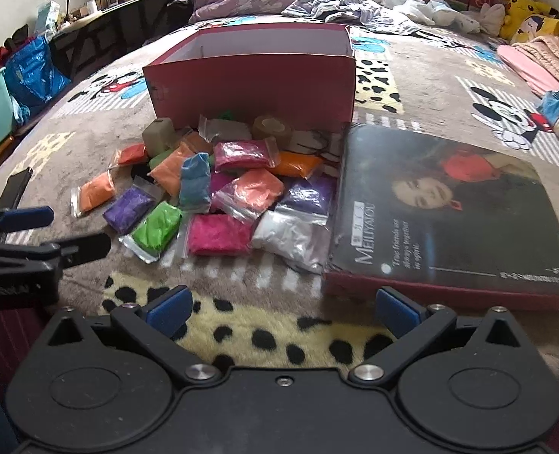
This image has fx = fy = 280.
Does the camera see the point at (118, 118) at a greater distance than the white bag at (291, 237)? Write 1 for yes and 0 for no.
1

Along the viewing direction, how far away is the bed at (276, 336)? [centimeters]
20.7 centimeters

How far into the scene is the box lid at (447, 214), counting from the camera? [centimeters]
22.5 centimeters

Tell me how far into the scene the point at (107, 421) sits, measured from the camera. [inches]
1.4 inches

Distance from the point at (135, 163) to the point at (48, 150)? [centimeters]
26.9 centimeters

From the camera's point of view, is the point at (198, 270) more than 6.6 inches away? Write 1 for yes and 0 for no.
1

